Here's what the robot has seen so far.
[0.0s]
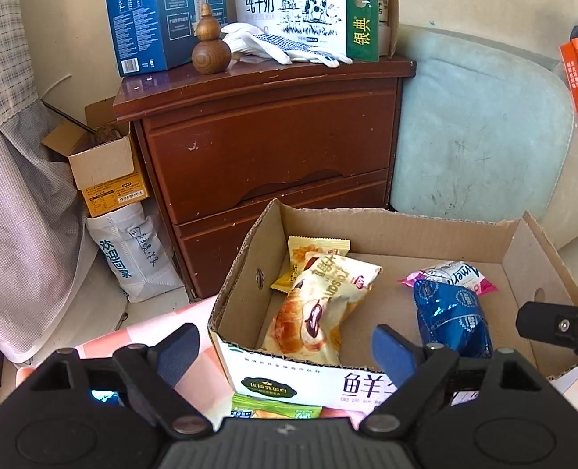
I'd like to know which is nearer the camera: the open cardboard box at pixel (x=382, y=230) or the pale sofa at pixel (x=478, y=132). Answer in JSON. {"result": "open cardboard box"}
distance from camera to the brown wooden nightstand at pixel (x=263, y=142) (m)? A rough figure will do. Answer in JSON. {"result_m": 0.48}
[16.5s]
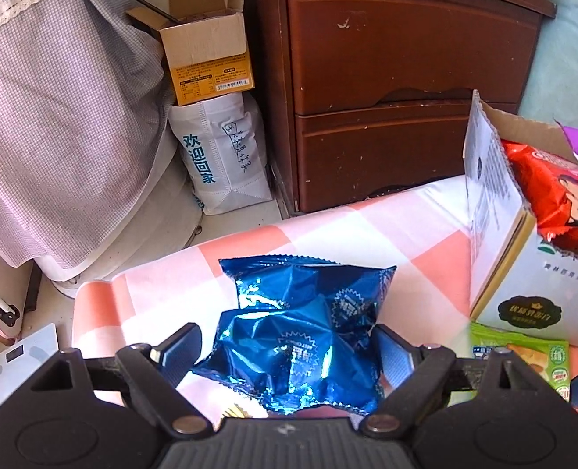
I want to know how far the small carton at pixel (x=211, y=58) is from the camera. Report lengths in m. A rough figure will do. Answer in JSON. {"result_m": 0.41}
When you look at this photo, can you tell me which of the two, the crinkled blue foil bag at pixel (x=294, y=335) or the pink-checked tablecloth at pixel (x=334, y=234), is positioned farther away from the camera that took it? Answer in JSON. {"result": "pink-checked tablecloth"}
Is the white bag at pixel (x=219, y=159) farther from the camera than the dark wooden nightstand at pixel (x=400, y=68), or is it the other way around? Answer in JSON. {"result": "white bag"}
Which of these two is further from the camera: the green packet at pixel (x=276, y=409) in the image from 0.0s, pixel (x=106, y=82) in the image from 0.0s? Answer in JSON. {"result": "pixel (x=106, y=82) in the image from 0.0s"}
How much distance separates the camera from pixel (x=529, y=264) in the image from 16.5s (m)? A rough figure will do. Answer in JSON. {"result_m": 0.12}
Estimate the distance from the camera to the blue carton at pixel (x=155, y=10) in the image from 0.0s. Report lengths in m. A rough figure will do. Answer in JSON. {"result_m": 0.42}
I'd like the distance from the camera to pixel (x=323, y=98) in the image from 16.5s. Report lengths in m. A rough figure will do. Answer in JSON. {"result_m": 0.40}
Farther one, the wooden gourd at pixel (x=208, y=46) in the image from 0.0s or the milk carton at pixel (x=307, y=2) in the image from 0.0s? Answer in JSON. {"result": "milk carton"}
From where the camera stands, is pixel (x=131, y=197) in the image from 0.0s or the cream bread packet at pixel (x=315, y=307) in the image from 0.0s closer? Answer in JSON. {"result": "cream bread packet at pixel (x=315, y=307) in the image from 0.0s"}
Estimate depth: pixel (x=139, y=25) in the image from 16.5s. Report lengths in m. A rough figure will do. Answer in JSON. {"result_m": 0.39}
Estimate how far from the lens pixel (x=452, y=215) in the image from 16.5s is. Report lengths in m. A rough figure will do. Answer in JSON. {"result_m": 0.23}
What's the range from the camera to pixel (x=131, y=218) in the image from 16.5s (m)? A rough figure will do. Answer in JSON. {"result_m": 0.49}
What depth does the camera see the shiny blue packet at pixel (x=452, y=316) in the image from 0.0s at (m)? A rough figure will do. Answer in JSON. {"result_m": 0.21}
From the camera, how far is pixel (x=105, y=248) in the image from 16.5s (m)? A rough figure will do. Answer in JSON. {"result_m": 0.47}
